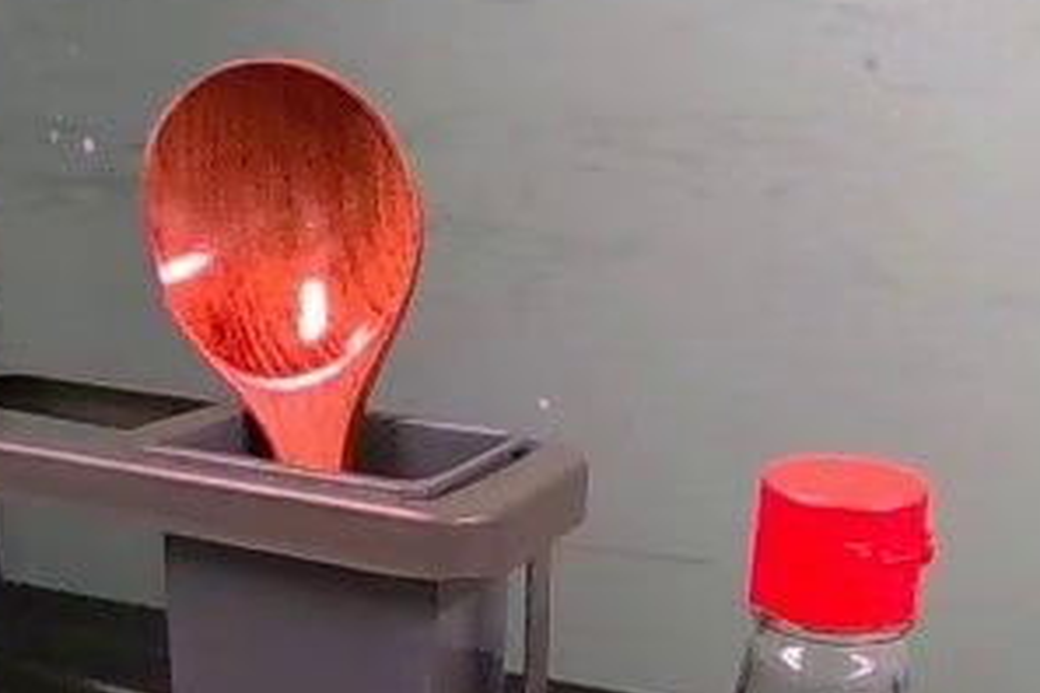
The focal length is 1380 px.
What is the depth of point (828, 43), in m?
0.75
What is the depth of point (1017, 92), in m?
0.72
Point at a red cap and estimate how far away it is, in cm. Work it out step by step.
Pixel: (849, 526)
Endpoints: (754, 533), (934, 556)
Size in the image = √((934 - 754)² + (556 - 533)²) = 181 px
True size ≈ 3.0 cm
Distance = focal length × true size / size in the image = 1380 × 3.0 / 181 = 22.9 cm
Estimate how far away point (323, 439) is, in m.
0.29
